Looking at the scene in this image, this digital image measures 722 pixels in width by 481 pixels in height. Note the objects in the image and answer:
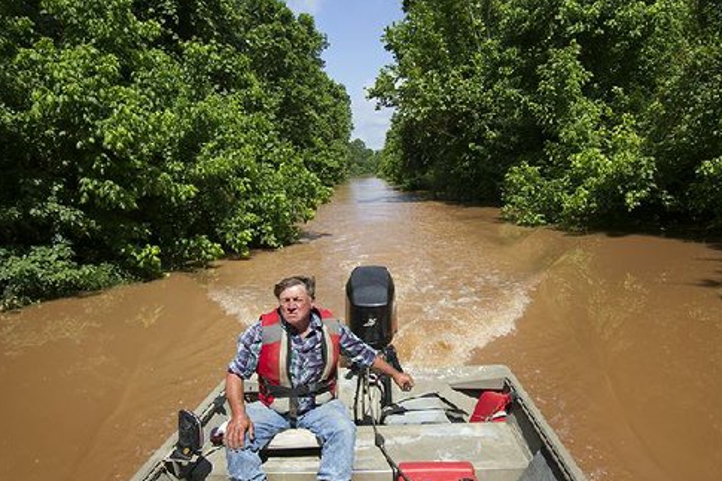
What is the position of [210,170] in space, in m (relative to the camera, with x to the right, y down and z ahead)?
(-2.97, -1.40, 11.15)

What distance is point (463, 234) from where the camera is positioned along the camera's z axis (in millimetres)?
16835

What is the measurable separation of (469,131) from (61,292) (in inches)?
682

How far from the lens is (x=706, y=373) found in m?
5.93

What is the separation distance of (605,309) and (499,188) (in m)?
14.8

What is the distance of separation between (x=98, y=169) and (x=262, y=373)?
7.70m

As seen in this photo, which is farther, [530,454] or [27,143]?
[27,143]

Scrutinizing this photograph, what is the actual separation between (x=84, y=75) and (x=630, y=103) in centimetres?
1484

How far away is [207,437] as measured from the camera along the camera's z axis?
3.89 metres

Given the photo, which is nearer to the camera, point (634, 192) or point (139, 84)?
point (139, 84)

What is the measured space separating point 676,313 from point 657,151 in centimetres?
709

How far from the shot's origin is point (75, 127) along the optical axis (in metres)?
9.57

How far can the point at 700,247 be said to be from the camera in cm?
1226

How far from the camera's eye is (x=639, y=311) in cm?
816

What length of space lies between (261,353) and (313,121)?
2271cm

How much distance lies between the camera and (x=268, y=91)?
20.4m

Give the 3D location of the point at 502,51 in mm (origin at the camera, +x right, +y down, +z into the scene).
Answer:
(5223, -6914, 19729)

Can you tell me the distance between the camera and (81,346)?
7.87 metres

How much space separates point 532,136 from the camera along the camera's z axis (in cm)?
1977

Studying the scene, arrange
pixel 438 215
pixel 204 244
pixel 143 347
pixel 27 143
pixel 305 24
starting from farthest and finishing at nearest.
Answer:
pixel 305 24, pixel 438 215, pixel 204 244, pixel 27 143, pixel 143 347

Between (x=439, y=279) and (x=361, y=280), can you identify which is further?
(x=439, y=279)

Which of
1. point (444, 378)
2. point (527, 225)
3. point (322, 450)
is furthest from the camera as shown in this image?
point (527, 225)

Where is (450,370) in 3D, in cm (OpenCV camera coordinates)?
(84, 120, 499)
